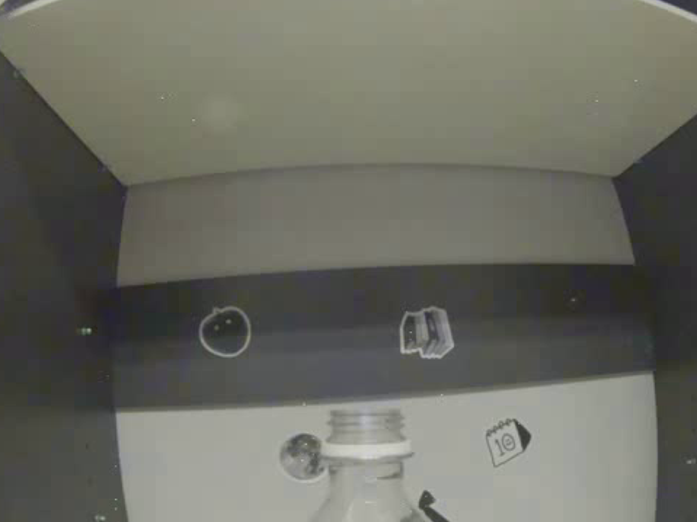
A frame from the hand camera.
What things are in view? A clear bottle, several stickers, and dark and light panels
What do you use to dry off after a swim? A towel
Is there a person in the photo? No, there is no person in the photo.
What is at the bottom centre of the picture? A clear, uncapped bottle
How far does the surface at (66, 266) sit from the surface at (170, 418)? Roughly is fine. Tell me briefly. approx 17 centimetres
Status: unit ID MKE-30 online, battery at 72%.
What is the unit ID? MKE-30
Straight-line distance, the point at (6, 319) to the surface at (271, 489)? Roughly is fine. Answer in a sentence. I'd say 26 centimetres.
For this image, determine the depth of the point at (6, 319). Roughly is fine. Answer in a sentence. It's roughly 22 centimetres from the lens.
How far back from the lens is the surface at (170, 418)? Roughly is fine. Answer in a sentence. It's about 36 centimetres away.
